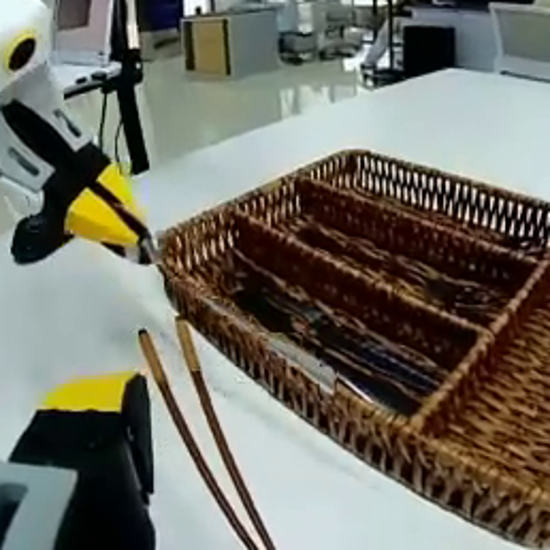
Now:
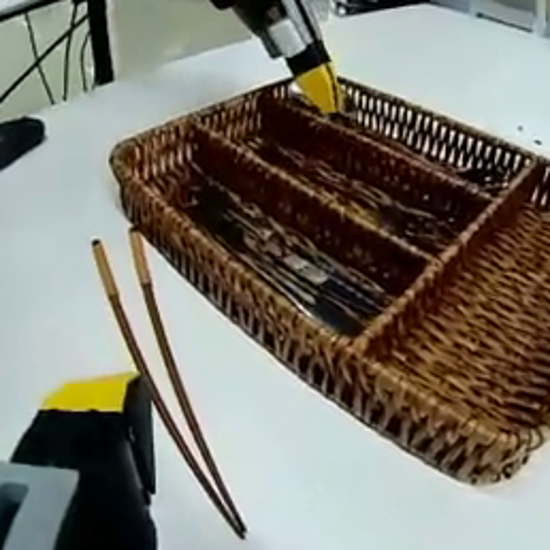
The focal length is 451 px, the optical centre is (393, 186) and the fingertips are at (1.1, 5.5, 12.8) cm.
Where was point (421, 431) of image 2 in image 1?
[483, 502]
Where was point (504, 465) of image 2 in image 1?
out of view
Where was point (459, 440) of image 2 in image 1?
[523, 508]
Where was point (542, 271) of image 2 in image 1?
out of view
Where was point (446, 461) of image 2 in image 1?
[511, 529]
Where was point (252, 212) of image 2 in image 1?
[298, 295]
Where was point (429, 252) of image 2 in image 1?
[480, 324]
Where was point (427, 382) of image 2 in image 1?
[487, 453]
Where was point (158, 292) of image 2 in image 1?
[209, 379]
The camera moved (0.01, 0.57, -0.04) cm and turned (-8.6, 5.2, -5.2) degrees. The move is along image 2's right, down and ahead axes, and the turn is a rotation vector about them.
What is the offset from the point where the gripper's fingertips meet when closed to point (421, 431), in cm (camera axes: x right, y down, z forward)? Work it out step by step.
Same point in image 1: (483, 502)
Lens distortion: too large to triangulate
Depth by eye ≈ 18.8 cm
Right of the camera ≈ 1.3 cm
Down from the camera ≈ 11.5 cm
Offset = (right, down, depth) − fingertips = (1.3, 11.5, 18.8) − (1.1, 5.5, 12.8) = (0.2, 6.0, 6.0) cm
Between the fingers? no
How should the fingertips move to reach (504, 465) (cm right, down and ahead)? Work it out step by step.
Same point in image 1: out of view, so can't triangulate
Depth by eye ≈ 17.5 cm
Right of the camera ≈ 5.1 cm
Down from the camera ≈ 13.0 cm
Offset = (right, down, depth) − fingertips = (5.1, 13.0, 17.5) − (1.1, 5.5, 12.8) = (4.0, 7.5, 4.7) cm
Between the fingers? no
